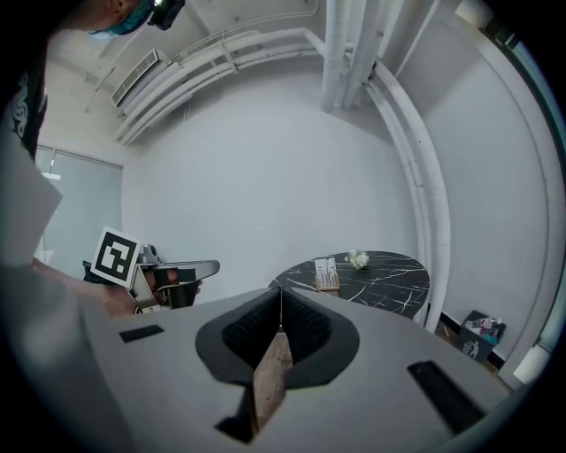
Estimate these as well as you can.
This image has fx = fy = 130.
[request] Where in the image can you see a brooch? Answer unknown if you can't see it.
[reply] unknown
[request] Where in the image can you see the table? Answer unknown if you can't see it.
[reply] (x=389, y=286)
